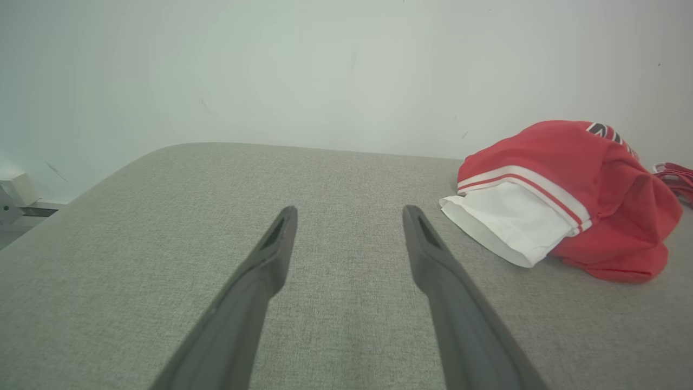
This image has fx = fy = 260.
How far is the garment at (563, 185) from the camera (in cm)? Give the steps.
Actual span ≈ 12.1 cm
Endpoints: (553, 254), (573, 121)
Apparent span = sqrt((573 - 553)^2 + (254 - 121)^2) = 134 px
Distance = focal length * actual span / apparent span = 260 * 12.1 / 134 = 23.5 cm
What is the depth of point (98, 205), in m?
0.28
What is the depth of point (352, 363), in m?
0.17
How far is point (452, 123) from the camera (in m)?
0.59
